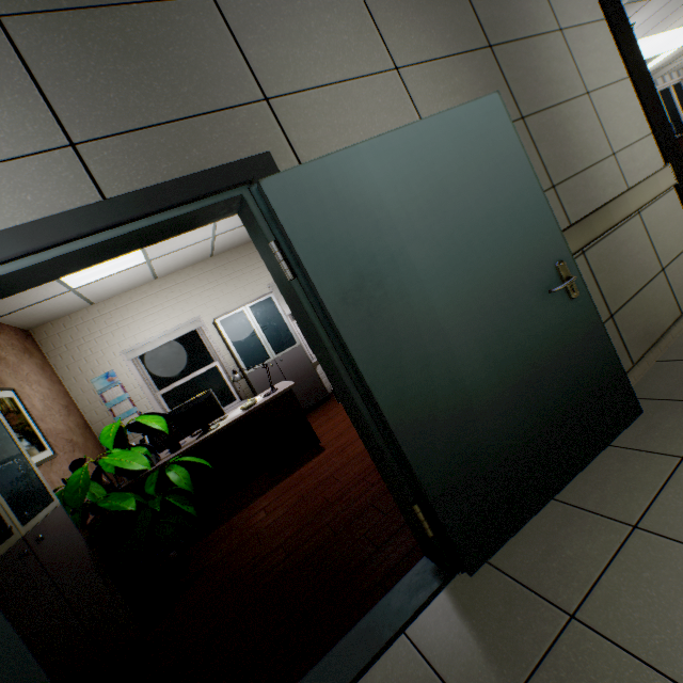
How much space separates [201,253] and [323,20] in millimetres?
4598

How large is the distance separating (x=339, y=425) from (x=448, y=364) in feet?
10.6

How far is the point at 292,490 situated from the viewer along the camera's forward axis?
138 inches

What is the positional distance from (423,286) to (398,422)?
64 centimetres

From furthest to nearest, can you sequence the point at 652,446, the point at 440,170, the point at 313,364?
the point at 313,364 → the point at 652,446 → the point at 440,170

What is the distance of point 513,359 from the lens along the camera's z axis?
1.76m

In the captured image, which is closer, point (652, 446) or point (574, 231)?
point (652, 446)

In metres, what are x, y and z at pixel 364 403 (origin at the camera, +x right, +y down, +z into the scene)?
(0.11, 0.29, 1.58)

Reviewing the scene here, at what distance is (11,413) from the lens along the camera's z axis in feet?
11.3

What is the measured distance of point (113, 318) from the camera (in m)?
5.55

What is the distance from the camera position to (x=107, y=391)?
540 cm

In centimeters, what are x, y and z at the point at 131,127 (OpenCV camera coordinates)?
(-82, -84, 134)

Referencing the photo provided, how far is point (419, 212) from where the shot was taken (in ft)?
5.39

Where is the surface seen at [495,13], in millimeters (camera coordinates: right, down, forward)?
(1010, -2149, 2236)

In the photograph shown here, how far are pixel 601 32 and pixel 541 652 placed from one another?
160 inches

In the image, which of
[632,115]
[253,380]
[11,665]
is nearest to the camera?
[11,665]

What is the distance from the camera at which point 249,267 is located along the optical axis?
6.46 meters

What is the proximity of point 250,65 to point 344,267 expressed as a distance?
102 cm

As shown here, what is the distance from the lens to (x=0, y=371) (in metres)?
3.73

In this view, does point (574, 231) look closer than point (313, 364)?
Yes

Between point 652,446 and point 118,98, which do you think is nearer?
point 118,98

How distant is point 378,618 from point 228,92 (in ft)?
8.30

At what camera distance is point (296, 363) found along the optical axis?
6051mm
